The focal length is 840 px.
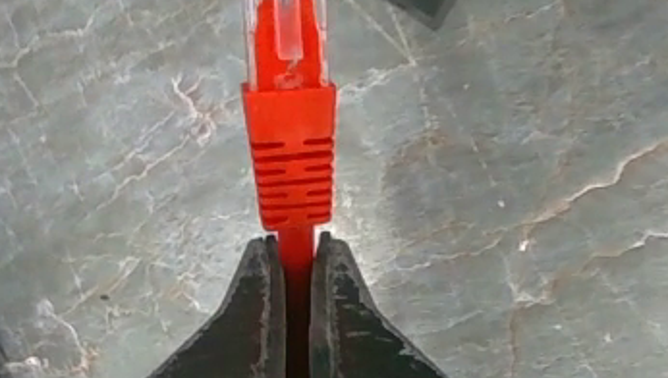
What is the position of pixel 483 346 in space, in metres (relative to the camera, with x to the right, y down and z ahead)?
(0.046, 0.048, 0.260)

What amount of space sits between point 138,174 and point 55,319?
57mm

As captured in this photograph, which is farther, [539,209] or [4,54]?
[4,54]

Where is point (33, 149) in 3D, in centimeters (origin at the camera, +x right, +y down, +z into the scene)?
(-10.1, -1.3, 27.8)

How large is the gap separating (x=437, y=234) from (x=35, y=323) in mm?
137

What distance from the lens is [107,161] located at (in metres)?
0.274

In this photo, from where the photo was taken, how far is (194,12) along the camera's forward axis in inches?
10.54

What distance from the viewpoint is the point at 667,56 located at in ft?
0.814

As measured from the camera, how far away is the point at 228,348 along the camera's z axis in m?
0.095

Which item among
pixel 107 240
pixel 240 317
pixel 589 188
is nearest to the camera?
pixel 240 317

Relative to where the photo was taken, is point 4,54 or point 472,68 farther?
point 4,54

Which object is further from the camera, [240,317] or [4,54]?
[4,54]

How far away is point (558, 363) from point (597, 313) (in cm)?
1.9

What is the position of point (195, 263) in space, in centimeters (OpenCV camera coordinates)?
(-4.5, 2.4, 27.1)

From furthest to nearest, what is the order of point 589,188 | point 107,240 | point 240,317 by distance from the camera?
point 107,240
point 589,188
point 240,317

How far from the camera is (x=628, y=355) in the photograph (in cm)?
25.4

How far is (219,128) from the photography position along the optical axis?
26.8cm

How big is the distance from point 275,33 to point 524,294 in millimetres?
166

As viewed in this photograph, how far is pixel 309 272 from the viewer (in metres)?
0.125

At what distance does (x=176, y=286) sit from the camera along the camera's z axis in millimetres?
273

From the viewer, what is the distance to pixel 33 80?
27.7 cm

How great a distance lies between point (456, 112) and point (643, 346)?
89 mm

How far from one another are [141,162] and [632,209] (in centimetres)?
15.4
